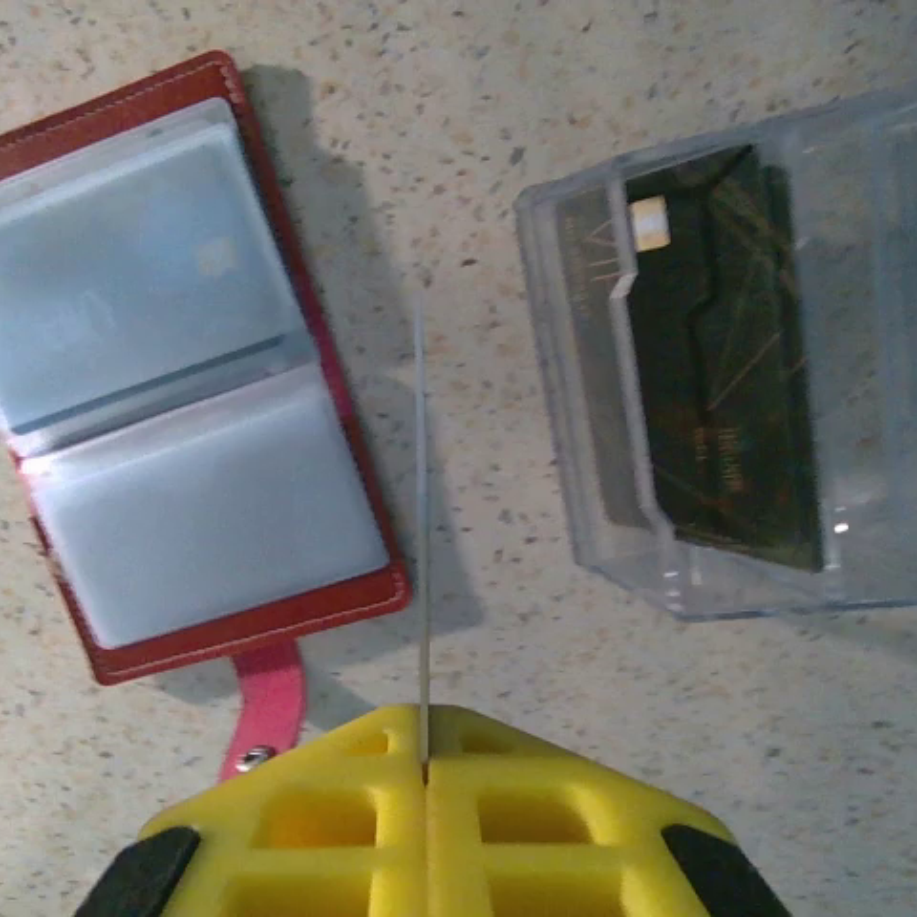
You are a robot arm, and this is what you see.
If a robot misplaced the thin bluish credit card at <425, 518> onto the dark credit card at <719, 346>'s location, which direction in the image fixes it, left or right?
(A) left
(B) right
(A) left
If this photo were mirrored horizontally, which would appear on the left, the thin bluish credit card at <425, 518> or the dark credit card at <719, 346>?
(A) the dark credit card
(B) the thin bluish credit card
(A) the dark credit card
